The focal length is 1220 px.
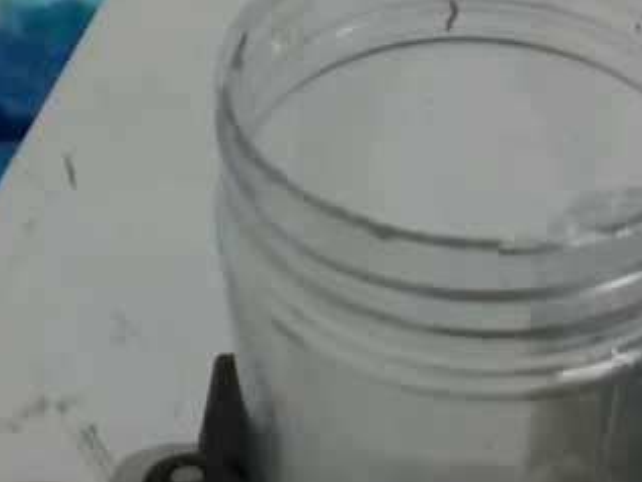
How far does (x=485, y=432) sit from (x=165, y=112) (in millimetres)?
511

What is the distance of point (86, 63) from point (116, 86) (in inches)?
1.27

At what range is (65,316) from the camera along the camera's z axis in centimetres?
51.4

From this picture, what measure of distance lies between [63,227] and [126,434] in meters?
0.141

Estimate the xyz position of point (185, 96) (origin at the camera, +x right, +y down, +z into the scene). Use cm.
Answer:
(-7.3, -7.8, 65.5)

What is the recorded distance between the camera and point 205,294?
0.522 metres

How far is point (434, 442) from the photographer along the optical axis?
15.1 cm

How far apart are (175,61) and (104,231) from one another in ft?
0.520

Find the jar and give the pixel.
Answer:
(493, 278)

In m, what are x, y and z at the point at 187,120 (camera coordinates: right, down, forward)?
(-0.070, -0.063, 0.636)

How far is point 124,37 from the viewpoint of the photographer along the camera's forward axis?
0.712m

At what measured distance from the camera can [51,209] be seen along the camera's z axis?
0.577 metres

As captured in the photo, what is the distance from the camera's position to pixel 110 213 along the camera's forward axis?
22.53 inches

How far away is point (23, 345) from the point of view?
1.641 ft

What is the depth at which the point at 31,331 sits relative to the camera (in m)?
0.508
